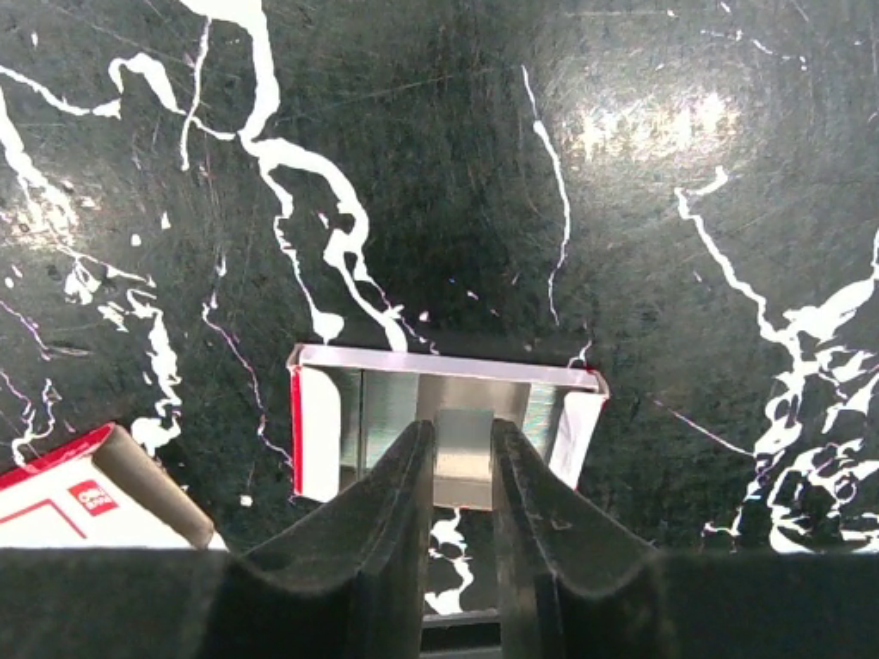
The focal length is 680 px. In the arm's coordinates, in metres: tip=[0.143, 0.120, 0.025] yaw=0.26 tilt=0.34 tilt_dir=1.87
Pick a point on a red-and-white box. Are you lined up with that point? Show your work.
Red-and-white box: pixel (92, 494)
Where the gripper would land: (463, 413)
Gap right in the picture ≈ -0.090 m
Gap up in the picture ≈ -0.020 m
Picture right, in the arm's axes = (cos(yaw), sin(yaw)) = (cos(0.26), sin(0.26)) = (0.966, 0.257)
Picture up, in the arm's axes = (-sin(yaw), cos(yaw)) = (-0.257, 0.966)
Move = gap right · picture right + gap up · picture up = -0.090 · (0.966, 0.257) + (-0.020) · (-0.257, 0.966) = (-0.082, -0.042) m
New position = tip + move = (0.143, 0.120) + (-0.082, -0.042) = (0.061, 0.078) m
Distance to move = √((-0.082)² + (-0.042)²) = 0.092 m
Lined up (within 0.02 m)? 0.092 ≥ 0.02, so no
